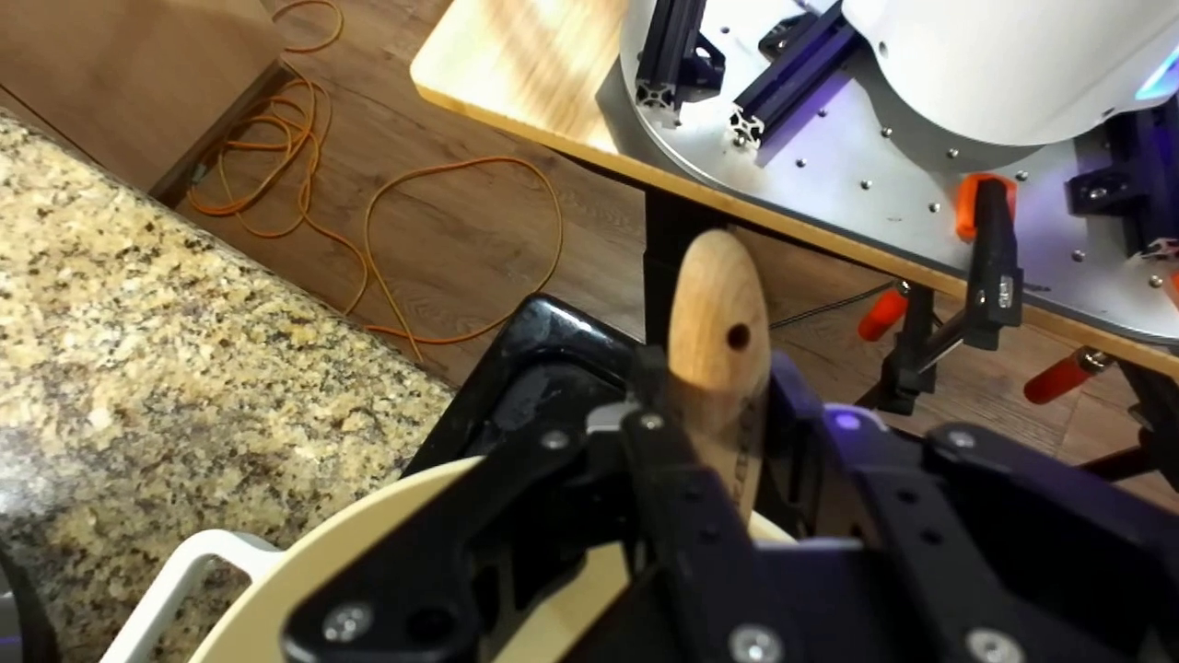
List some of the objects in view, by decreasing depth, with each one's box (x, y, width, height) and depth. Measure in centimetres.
1. orange extension cord: [187, 0, 377, 363], 157.1 cm
2. orange clamp: [858, 289, 50, 53], 50.8 cm
3. orange clamp: [1024, 347, 86, 57], 47.9 cm
4. metal mounting plate: [620, 0, 559, 344], 40.6 cm
5. orange clamp: [955, 173, 63, 69], 38.0 cm
6. black plastic tray: [403, 295, 235, 181], 36.0 cm

